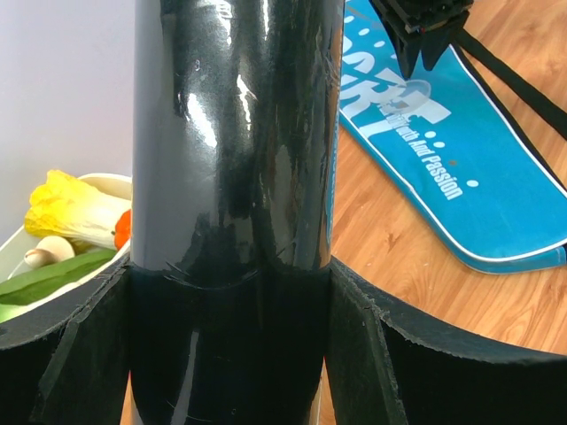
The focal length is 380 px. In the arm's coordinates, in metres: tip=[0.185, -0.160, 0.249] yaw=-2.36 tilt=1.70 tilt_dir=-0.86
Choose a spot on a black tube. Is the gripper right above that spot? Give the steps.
Black tube: at (238, 57)
Where the gripper would land: (230, 261)
Offset right in the picture ≈ 0.037 m
Offset up in the picture ≈ -0.002 m
Picture right, in the arm's axes = (cos(yaw), sin(yaw)) = (cos(-2.36), sin(-2.36)) = (-0.710, -0.704)
Picture up, in the arm's axes = (-sin(yaw), cos(yaw)) = (0.704, -0.710)
Move = offset right · picture right + offset up · picture up = 0.037 · (-0.710, -0.704) + (-0.002) · (0.704, -0.710) = (-0.028, -0.025) m
New position = tip + move = (0.185, -0.160) + (-0.028, -0.025) = (0.157, -0.185) m
Distance to move = √((-0.028)² + (-0.025)²) = 0.038 m
Lined up (within 0.02 m)? 0.038 ≥ 0.02, so no
